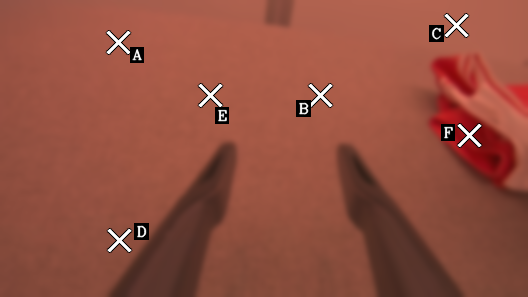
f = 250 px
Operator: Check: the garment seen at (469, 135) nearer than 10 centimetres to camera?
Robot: no
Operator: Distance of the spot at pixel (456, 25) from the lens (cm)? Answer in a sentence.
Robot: It's about 75.1 centimetres away.
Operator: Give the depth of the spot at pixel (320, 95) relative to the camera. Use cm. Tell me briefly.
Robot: Approximately 25.9 centimetres.
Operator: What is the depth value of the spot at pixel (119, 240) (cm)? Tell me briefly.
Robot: Around 15.1 centimetres.
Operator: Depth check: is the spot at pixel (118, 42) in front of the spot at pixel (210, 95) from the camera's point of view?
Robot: no
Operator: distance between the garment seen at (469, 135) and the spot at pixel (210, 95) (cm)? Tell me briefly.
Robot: Just about 25.1 centimetres.
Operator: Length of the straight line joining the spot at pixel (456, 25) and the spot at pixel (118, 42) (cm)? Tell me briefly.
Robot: Roughly 96.4 centimetres in a straight line.
